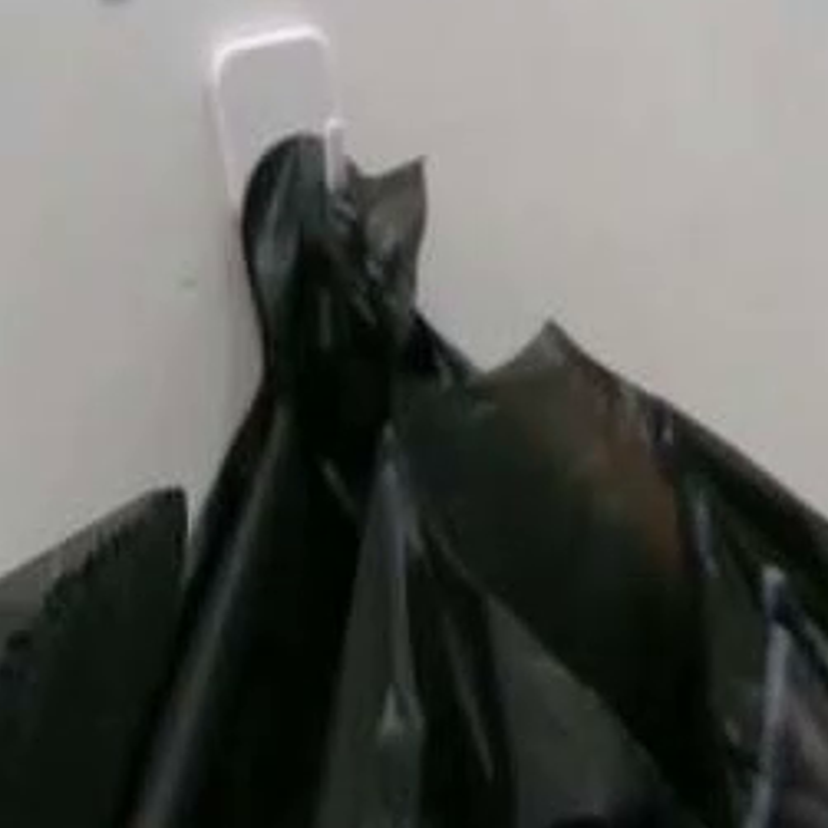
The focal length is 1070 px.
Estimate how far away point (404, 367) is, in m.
0.41
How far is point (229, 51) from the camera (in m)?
0.39
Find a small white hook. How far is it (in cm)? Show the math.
Pixel: (272, 74)
Endpoints: (216, 124), (339, 97)
Size in pixels = sqrt((339 - 216)^2 + (124 - 97)^2) = 126 px
True size ≈ 5.0 cm
Distance from the camera = focal length * true size / size in pixels = 1070 * 5.0 / 126 = 42.5 cm
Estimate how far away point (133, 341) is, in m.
0.38
